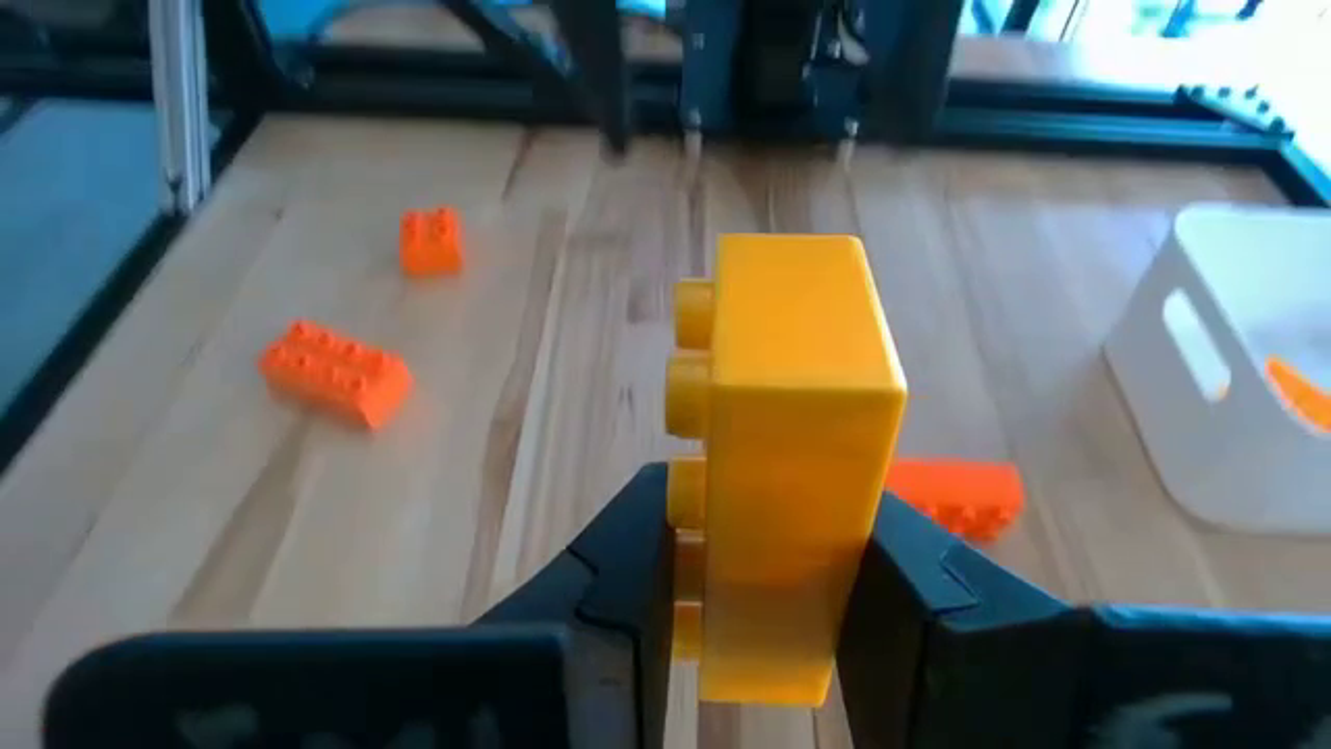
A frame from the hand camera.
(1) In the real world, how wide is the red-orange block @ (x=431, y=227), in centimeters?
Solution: 3.4cm.
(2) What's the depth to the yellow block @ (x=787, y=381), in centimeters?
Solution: 6.9cm.
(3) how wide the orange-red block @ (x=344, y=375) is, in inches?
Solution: 1.4in.
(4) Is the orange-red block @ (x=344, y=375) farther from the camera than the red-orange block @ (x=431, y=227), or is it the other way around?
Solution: The red-orange block.
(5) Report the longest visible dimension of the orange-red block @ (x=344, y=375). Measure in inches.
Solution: 2.7in.
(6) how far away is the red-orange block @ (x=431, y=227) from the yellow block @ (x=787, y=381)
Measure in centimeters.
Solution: 36.4cm.
